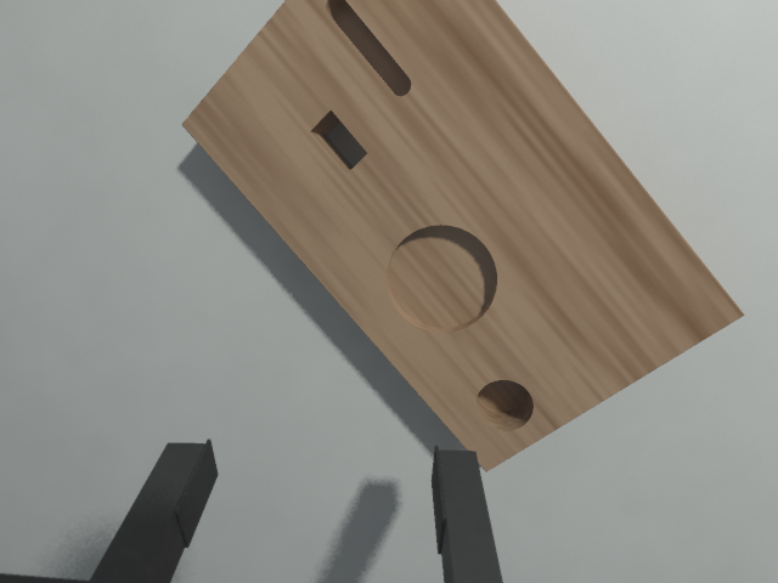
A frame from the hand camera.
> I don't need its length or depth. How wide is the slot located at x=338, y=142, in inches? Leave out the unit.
0.4
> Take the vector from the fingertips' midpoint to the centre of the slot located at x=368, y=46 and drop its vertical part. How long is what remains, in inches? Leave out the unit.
4.5
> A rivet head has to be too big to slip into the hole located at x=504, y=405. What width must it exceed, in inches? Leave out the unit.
0.7
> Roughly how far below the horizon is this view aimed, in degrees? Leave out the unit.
72
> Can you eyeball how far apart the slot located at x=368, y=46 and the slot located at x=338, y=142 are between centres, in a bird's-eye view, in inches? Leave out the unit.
1.1
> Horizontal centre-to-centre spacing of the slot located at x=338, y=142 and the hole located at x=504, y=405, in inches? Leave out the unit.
3.8
